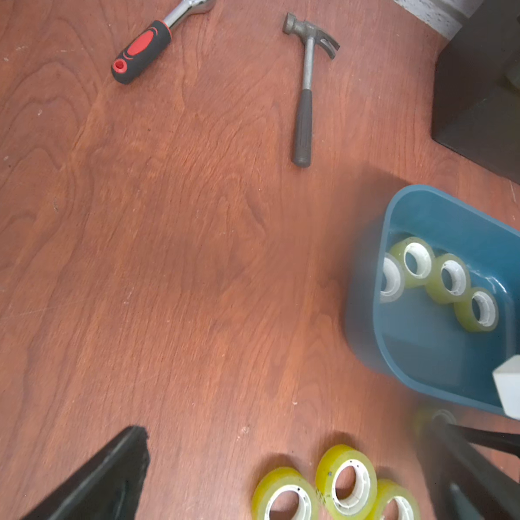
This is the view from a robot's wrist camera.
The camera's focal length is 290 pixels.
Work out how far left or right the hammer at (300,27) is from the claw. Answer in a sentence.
Lining my fingers up with the hammer at (300,27) takes a sideways move of 1.5 centimetres right.
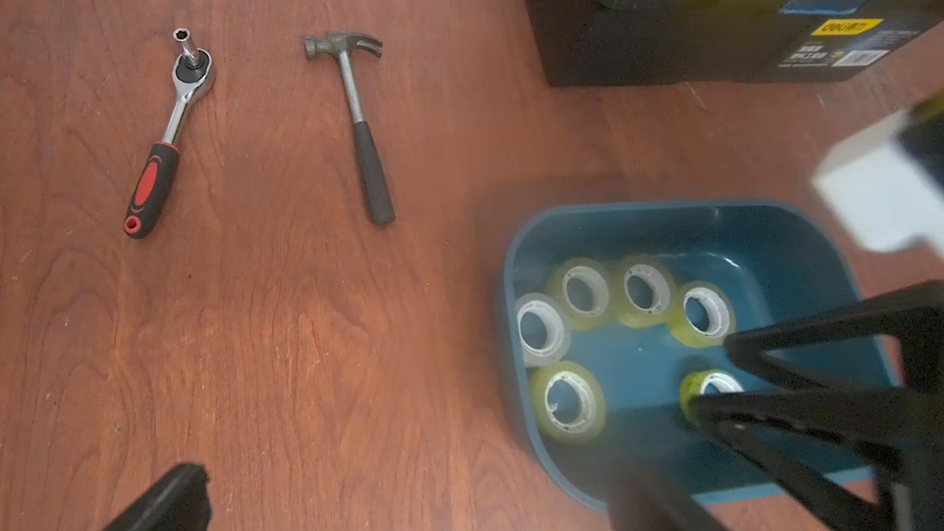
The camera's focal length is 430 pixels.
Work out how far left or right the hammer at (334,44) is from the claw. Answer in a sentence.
Lining my fingers up with the hammer at (334,44) takes a sideways move of 6.7 centimetres left.
